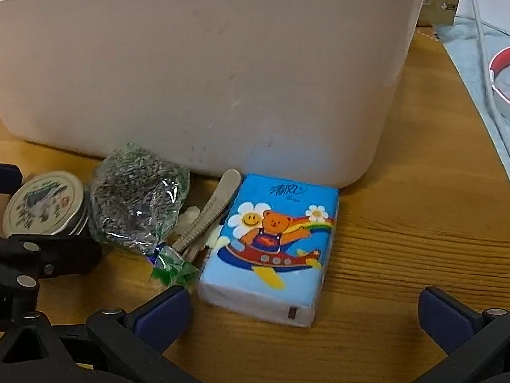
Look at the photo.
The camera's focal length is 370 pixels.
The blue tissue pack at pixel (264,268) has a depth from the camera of 149 mm.
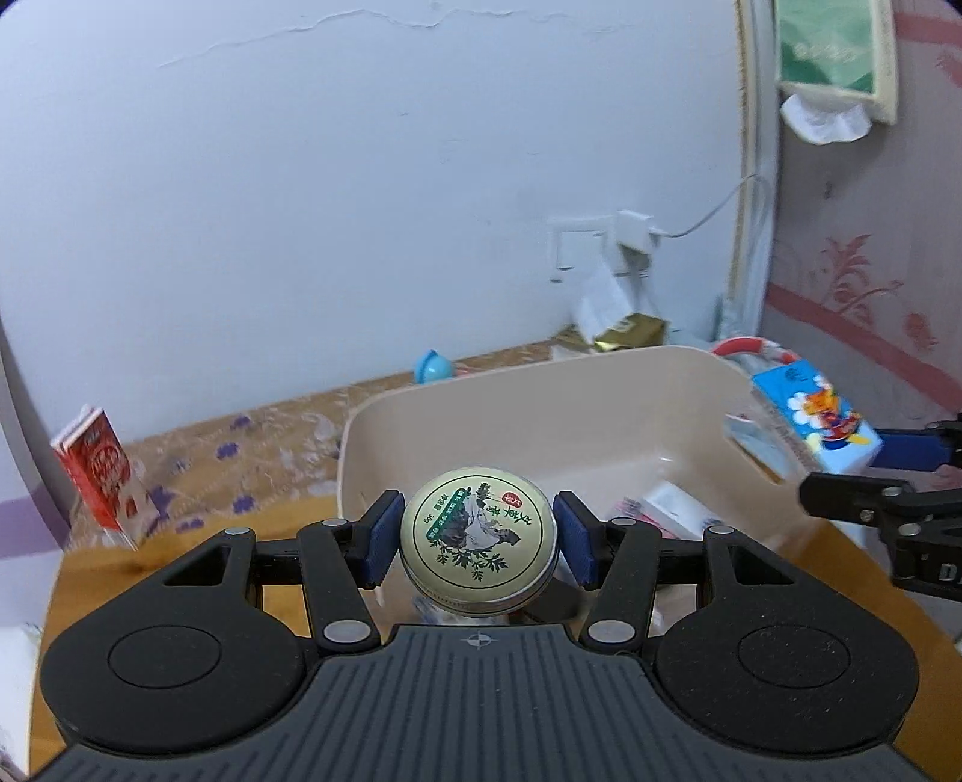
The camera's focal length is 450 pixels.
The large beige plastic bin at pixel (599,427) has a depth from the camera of 381 mm.
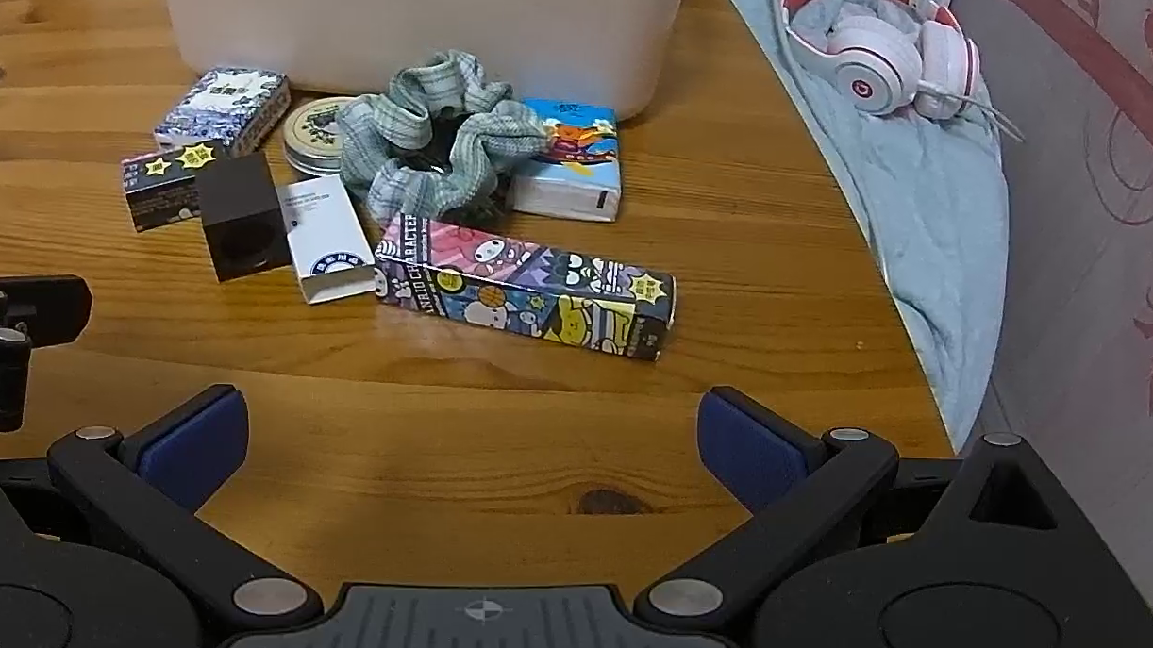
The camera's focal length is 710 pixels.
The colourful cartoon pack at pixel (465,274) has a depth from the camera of 262 mm.
